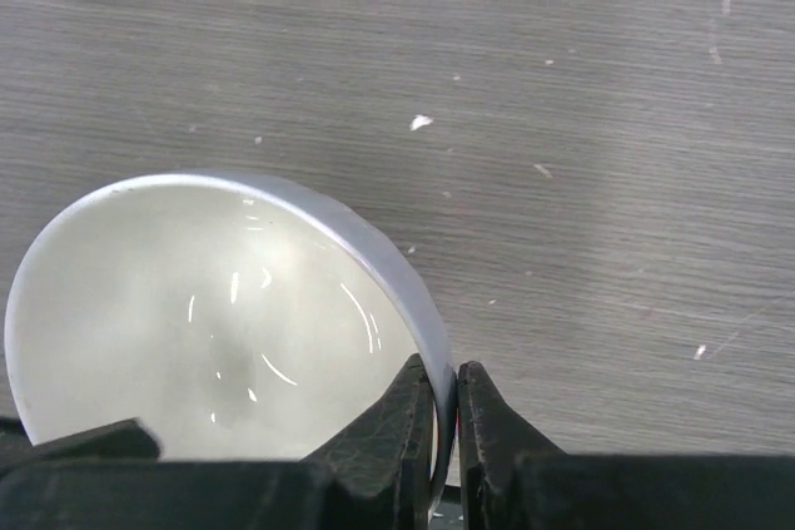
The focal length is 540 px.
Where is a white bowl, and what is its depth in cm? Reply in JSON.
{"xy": [222, 313], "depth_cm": 16.0}
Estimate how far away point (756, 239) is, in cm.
26.8
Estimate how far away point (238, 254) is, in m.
0.151
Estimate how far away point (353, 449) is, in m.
0.084
